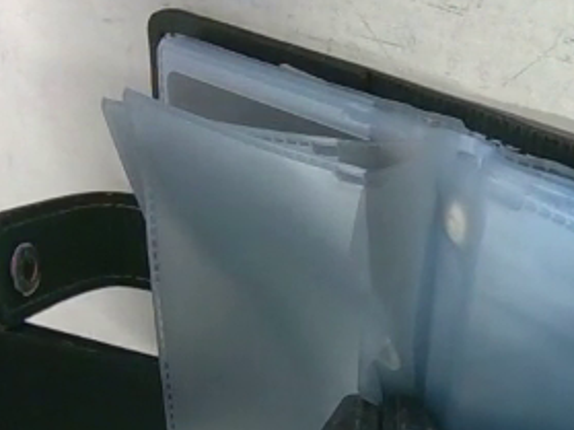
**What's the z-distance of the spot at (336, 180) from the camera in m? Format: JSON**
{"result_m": 0.128}

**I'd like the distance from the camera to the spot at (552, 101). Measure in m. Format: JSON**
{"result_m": 0.111}

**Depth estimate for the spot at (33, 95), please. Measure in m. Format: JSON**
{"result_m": 0.233}

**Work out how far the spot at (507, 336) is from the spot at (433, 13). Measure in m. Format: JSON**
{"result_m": 0.045}

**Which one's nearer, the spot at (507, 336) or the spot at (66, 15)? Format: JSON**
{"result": "spot at (507, 336)"}

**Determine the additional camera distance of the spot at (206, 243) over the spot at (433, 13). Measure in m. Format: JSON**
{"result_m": 0.030}

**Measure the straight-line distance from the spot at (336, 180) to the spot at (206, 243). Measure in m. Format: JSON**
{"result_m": 0.034}

